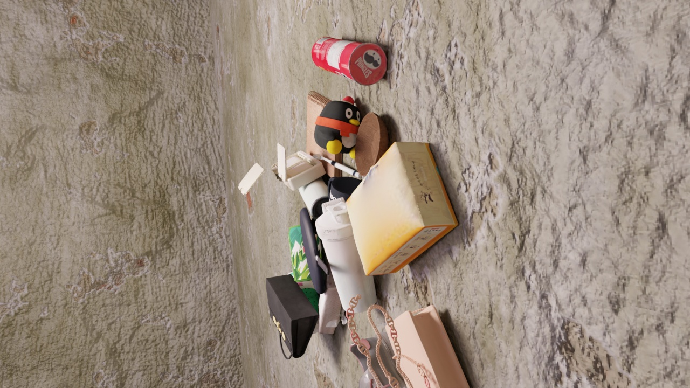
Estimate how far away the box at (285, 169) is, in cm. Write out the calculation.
Edges: (241, 180), (325, 173)
Actual span across the line of sight ≈ 20.0 cm
Span in the image = √((325 − 241)² + (180 − 173)²) = 84 px
Focal length ≈ 490 px
Depth = focal length × actual span / span in the image = 490 × 20.0 / 84 = 116.7 cm
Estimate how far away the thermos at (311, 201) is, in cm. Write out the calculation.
Edges: (308, 183), (321, 214)
Actual span across the line of sight ≈ 8.0 cm
Span in the image = √((321 − 308)² + (214 − 183)²) = 34 px
Depth = focal length × actual span / span in the image = 490 × 8.0 / 34 = 115.3 cm
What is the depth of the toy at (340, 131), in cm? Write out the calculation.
Edges: (350, 96), (351, 158)
Actual span across the line of sight ≈ 12.2 cm
Span in the image = √((351 − 350)² + (158 − 96)²) = 62 px
Depth = focal length × actual span / span in the image = 490 × 12.2 / 62 = 96.4 cm
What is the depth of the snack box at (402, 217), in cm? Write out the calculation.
Edges: (386, 150), (424, 251)
Actual span across the line of sight ≈ 17.2 cm
Span in the image = √((424 − 386)² + (251 − 150)²) = 108 px
Depth = focal length × actual span / span in the image = 490 × 17.2 / 108 = 78.0 cm
